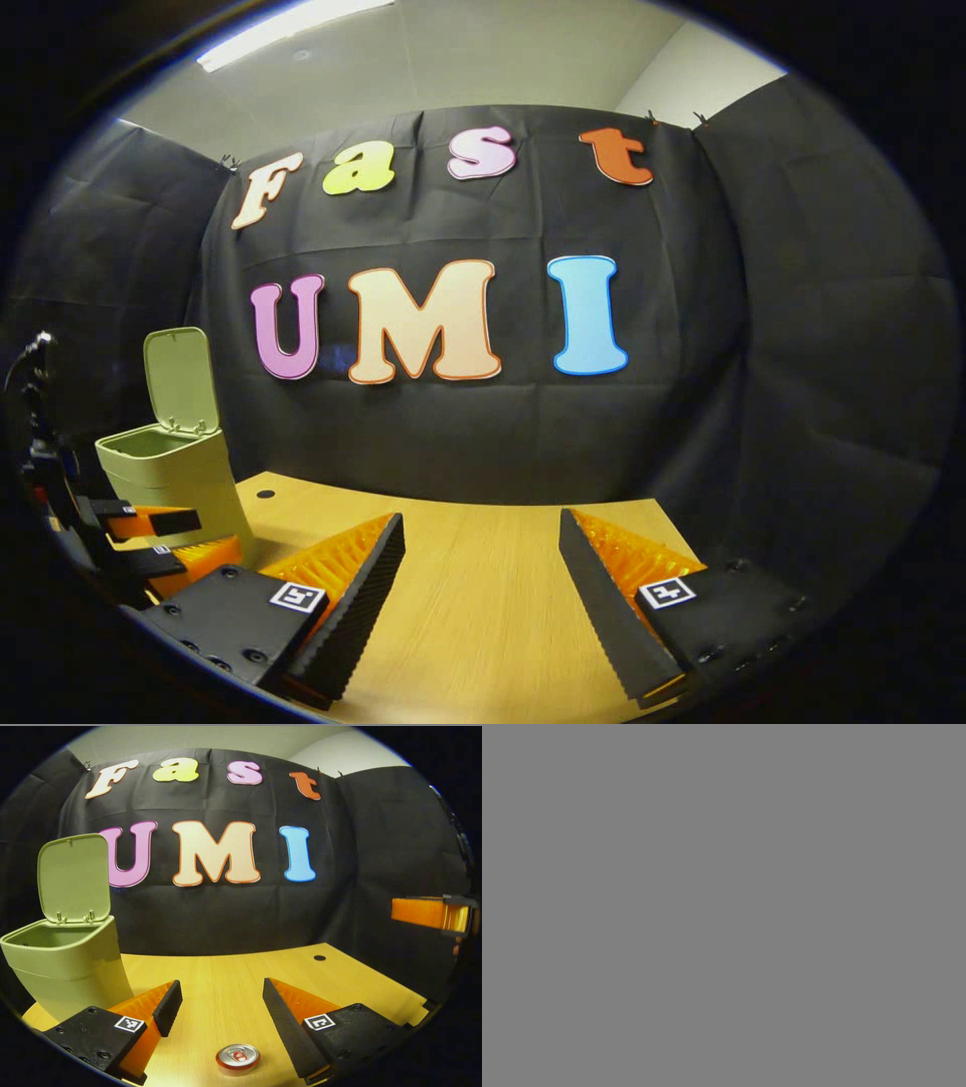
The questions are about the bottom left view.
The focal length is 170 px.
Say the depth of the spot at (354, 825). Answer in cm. 72.3
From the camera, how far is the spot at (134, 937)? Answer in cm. 66.0
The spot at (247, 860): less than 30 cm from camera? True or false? False.
